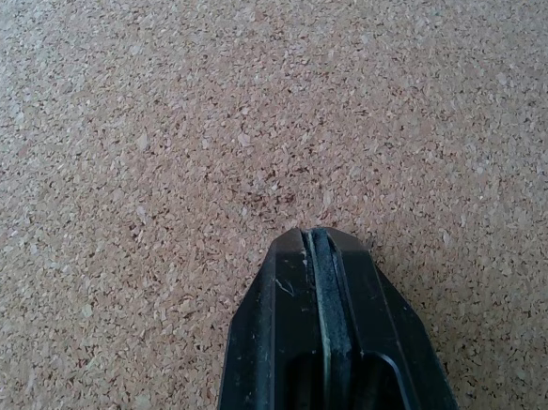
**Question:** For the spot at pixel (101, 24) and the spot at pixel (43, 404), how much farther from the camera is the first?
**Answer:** about 1.7 in

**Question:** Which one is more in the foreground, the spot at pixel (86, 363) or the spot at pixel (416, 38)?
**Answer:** the spot at pixel (86, 363)

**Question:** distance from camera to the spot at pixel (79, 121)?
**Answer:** about 4.8 in

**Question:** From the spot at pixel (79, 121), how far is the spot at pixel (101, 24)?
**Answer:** about 1.6 in

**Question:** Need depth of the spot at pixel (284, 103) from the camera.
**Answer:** about 4.8 in

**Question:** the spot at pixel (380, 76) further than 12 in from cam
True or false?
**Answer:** false

